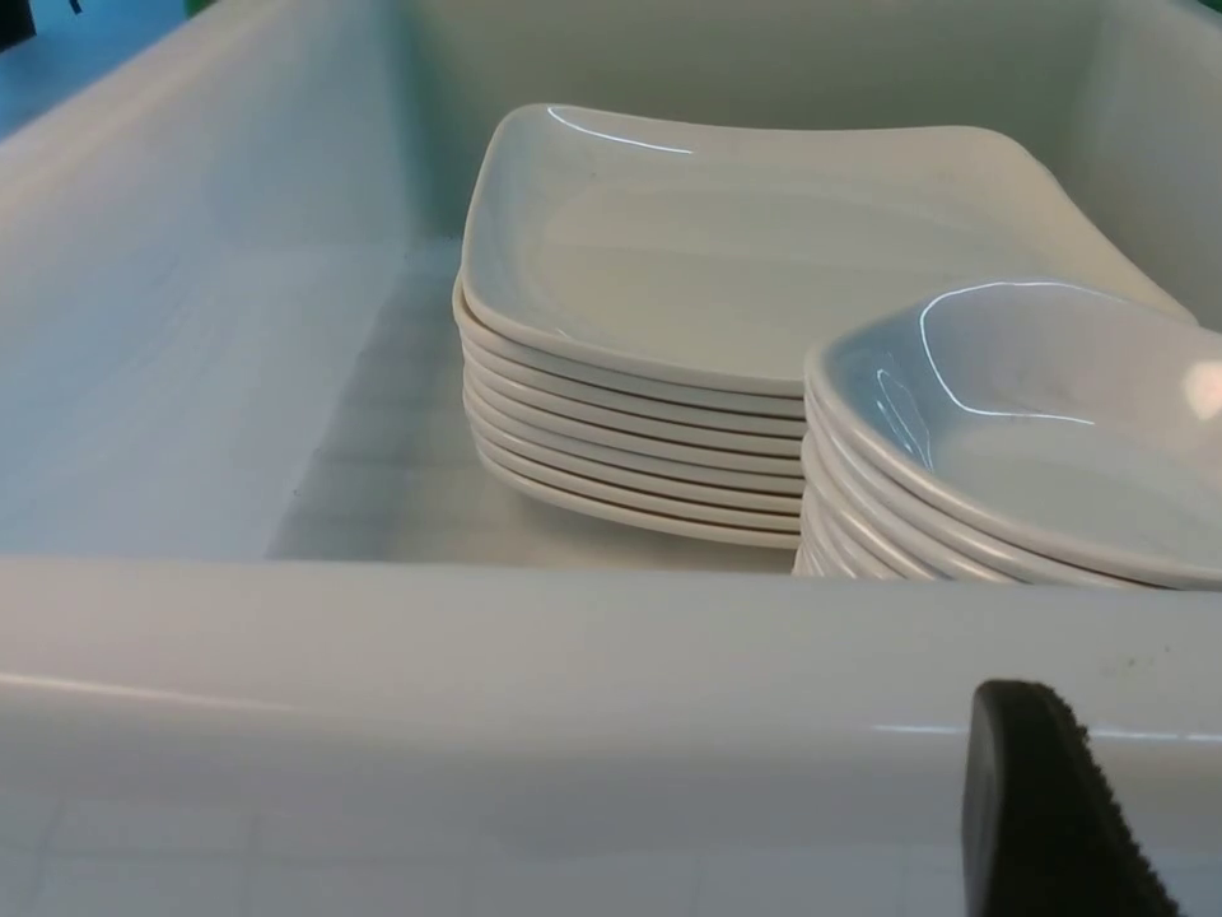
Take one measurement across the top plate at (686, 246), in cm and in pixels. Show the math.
Actual span ≈ 23.4 cm
Opposite edges: (464, 240), (1145, 276)
Apparent span = √((1145 − 464)² + (276 − 240)²) = 682 px
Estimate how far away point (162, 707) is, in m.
0.130
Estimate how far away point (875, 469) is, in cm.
23.5
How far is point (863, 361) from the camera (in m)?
0.283
